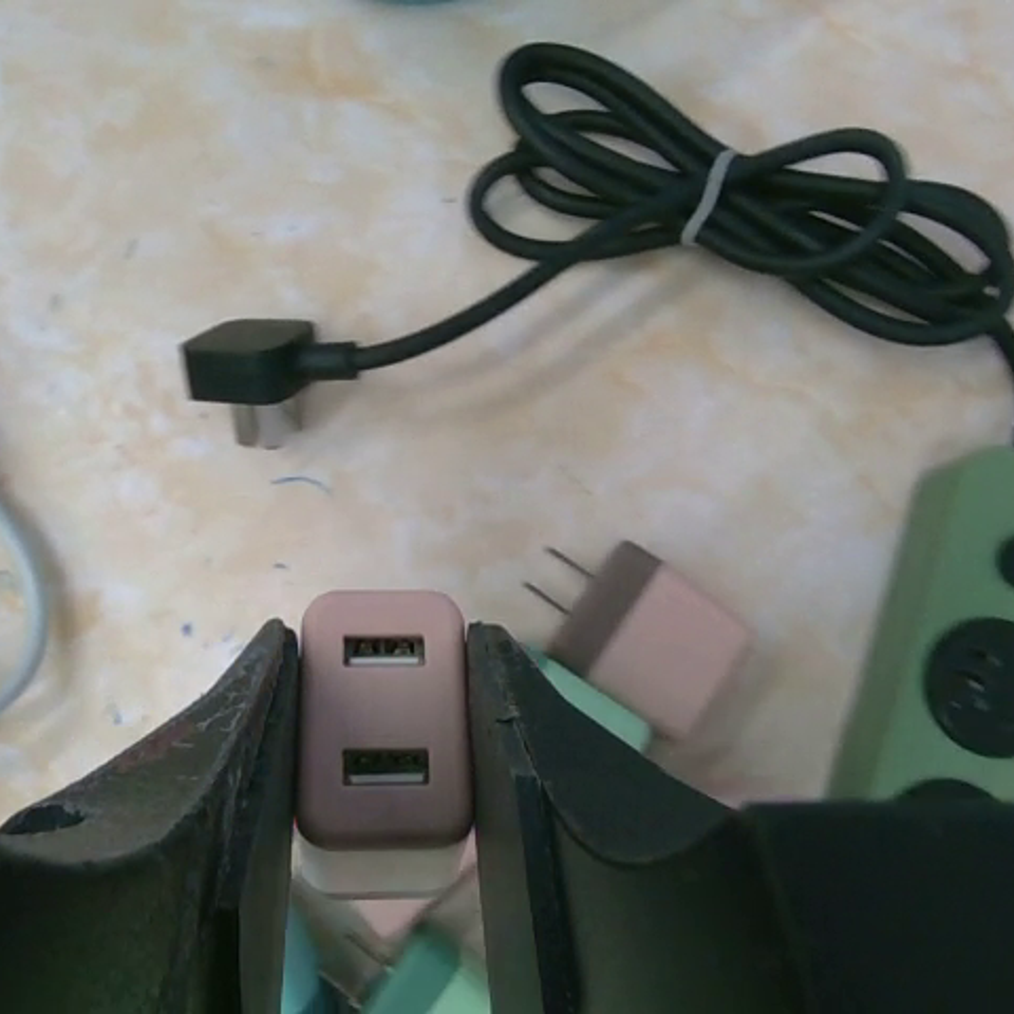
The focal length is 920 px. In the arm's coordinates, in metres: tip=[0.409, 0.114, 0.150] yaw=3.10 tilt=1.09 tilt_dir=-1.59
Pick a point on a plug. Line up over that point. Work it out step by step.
Plug: pixel (381, 748)
Where the gripper would land: (396, 638)
Offset right in the picture: about -0.001 m
Offset up in the picture: about -0.016 m
Picture right, in the arm's axes = (cos(yaw), sin(yaw)) = (cos(3.10), sin(3.10)) = (-0.999, 0.042)
Picture up, in the arm's axes = (-sin(yaw), cos(yaw)) = (-0.042, -0.999)
Move = offset right * picture right + offset up * picture up = -0.001 * (-0.999, 0.042) + (-0.016) * (-0.042, -0.999) = (0.002, 0.016) m
Target = tip + move = (0.409, 0.114) + (0.002, 0.016) = (0.411, 0.130) m
Distance to move = sqrt(0.002^2 + 0.016^2) = 0.016 m
Lined up before the move (within 0.02 m)? 0.016 < 0.02, so yes
